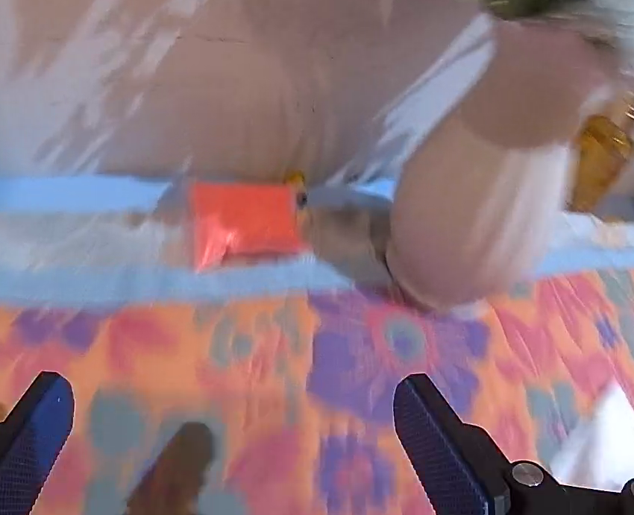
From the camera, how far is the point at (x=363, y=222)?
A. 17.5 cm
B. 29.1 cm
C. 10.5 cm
B. 29.1 cm
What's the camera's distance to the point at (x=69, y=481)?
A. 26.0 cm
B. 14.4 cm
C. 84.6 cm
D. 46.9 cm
B. 14.4 cm
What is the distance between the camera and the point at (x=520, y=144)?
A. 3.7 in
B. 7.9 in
B. 7.9 in
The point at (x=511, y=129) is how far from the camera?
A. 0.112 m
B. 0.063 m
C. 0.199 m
C. 0.199 m
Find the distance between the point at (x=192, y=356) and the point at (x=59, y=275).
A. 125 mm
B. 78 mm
B. 78 mm
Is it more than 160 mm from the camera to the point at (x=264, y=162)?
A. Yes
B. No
A. Yes
